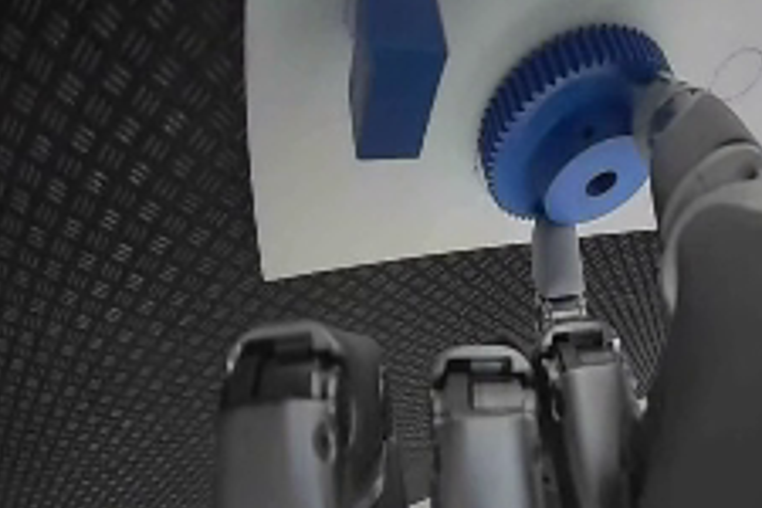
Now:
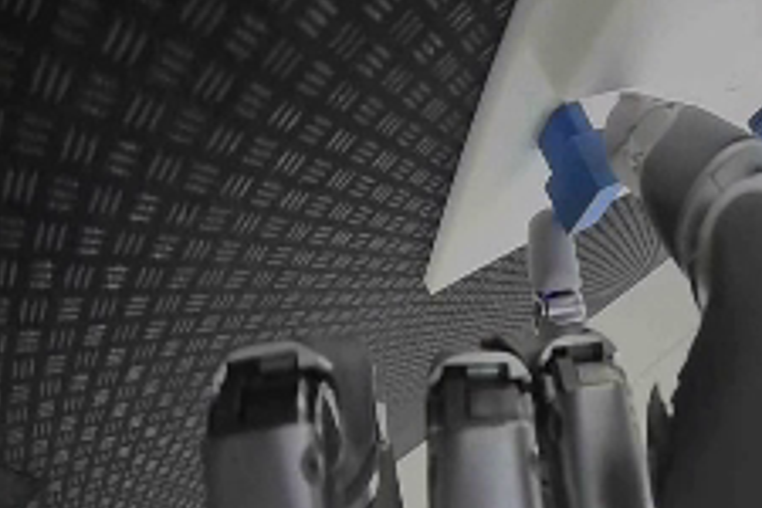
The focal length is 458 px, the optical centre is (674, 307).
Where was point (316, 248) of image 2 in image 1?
[141, 4]
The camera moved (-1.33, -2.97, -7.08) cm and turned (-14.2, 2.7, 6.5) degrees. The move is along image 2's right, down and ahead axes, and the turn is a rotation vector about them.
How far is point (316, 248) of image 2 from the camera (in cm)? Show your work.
Match in image 1: (141, 4)
Lens distortion: too large to triangulate
Estimated depth ≈ 9.7 cm
